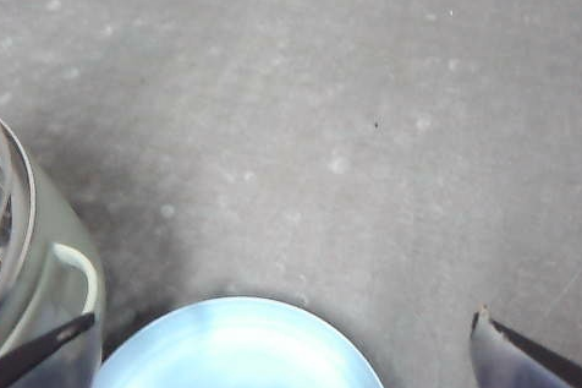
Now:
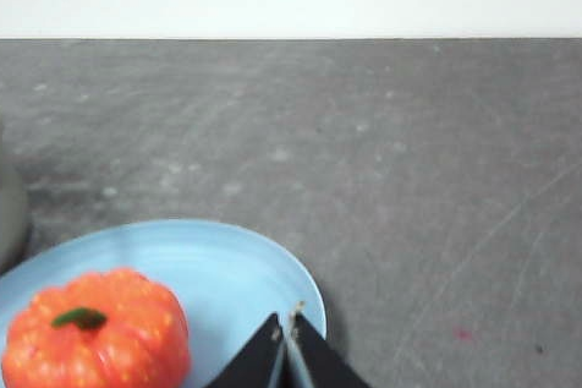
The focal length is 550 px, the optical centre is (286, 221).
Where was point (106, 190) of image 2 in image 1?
[164, 208]
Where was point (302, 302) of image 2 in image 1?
out of view
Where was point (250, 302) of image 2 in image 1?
out of view
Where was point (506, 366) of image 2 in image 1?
out of view
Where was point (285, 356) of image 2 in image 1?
on the gripper
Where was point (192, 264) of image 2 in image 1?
[268, 339]
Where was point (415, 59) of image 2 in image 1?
out of view
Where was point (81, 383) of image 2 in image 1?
out of view
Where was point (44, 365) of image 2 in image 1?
out of view
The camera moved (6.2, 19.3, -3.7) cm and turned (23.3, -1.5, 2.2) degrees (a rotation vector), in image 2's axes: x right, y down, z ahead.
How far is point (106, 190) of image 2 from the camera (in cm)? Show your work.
Match in image 1: (164, 208)
Lens distortion: small
Without the rotation = (164, 208) rotated by (-23.3, 1.5, -2.2) degrees = (174, 447)
Disparity in y = 447 - 190 = 257 px
Pixels from centre = 447 - 221 = 226 px
Depth = (focal length * move down - pixels from centre * move ahead) / disparity = (550 * 19.3 - 226 * (-3.7)) / 257 = (10615 - (-836.2)) / 257 = 11451.2 / 257 = 44.6 cm
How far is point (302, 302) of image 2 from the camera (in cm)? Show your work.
Match in image 1: out of view, so can't triangulate
Estimated depth: about 29.2 cm
